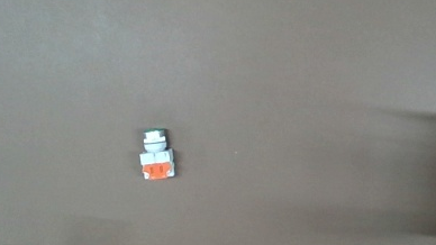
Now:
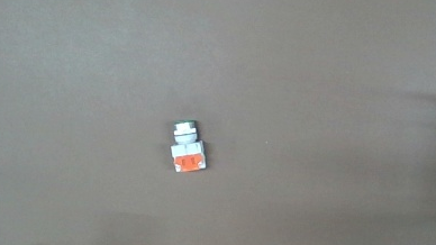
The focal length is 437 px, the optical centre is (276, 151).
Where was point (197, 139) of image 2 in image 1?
[166, 148]
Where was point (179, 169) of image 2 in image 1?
[147, 176]
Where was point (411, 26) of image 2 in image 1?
[382, 43]
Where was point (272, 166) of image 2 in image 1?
[240, 176]
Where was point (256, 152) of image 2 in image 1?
[225, 161]
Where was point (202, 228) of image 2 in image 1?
[170, 235]
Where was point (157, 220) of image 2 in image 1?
[126, 226]
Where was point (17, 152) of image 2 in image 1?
out of view
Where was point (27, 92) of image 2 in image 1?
out of view
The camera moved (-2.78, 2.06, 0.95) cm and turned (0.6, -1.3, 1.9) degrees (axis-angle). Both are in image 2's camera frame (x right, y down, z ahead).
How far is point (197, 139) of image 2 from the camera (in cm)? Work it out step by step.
In image 1: (166, 148)
Lens distortion: small
Corrected for the turn = (166, 148) rotated by (-0.6, 1.3, -1.9) degrees = (177, 156)
Parallax in x = 177 − 197 = -20 px
Pixels from centre = 177 − 276 = -99 px
Depth = (focal length × move right − pixels from centre × move ahead) / parallax = (437 × (-2.78) − (-99) × 0.95) / (-20) = (-1214.86 − (-94.05)) / (-20) = -1120.81 / (-20) = 56.0 cm
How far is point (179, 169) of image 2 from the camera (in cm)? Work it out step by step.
In image 1: (147, 176)
Lens distortion: small
Corrected for the turn = (147, 176) rotated by (-0.6, 1.3, -1.9) degrees = (159, 184)
Parallax in x = 159 − 179 = -20 px
Pixels from centre = 159 − 276 = -117 px
Depth = (focal length × move right − pixels from centre × move ahead) / parallax = (437 × (-2.78) − (-117) × 0.95) / (-20) = (-1214.86 − (-111.15)) / (-20) = -1103.71 / (-20) = 55.2 cm
